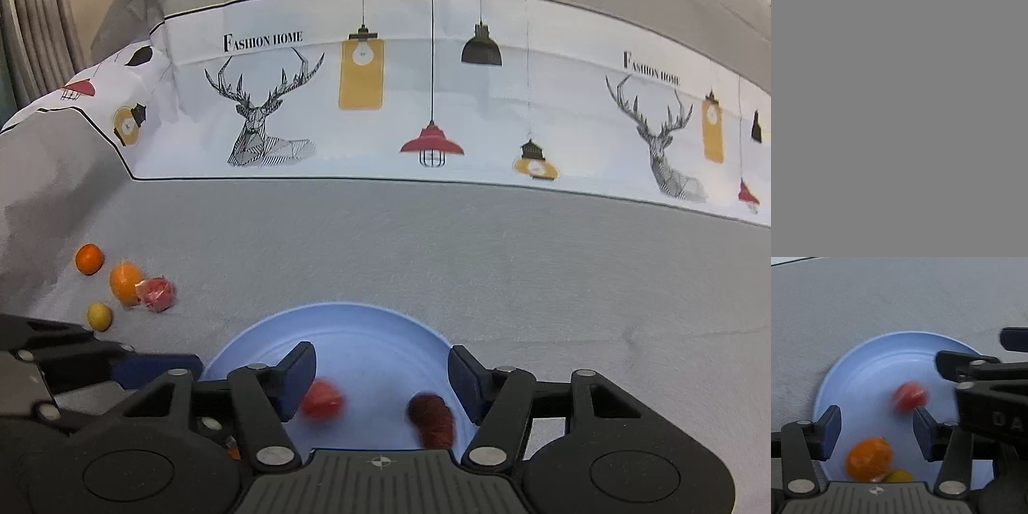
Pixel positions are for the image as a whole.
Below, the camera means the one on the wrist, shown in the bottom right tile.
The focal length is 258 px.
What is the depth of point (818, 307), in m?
0.318
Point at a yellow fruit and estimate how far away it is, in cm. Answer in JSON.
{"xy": [898, 476], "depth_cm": 18.7}
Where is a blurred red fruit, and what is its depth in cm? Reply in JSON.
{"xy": [909, 396], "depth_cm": 23.0}
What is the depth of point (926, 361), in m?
0.276
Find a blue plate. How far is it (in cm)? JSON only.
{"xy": [858, 360], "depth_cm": 25.4}
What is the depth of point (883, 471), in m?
0.187
